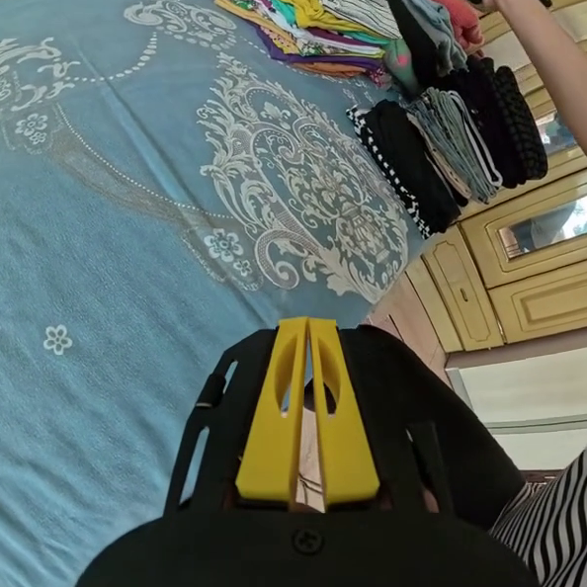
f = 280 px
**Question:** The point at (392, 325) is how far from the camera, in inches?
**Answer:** It's 89.5 in away.

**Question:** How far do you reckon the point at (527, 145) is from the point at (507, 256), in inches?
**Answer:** Approximately 45.5 in.

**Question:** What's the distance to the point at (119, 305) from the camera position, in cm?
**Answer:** Depth: 33.4 cm.

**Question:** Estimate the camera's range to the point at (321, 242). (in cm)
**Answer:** Roughly 59.1 cm.

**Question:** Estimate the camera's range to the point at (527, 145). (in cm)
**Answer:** Close to 91.6 cm.

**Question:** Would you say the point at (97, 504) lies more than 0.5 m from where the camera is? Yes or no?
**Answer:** no

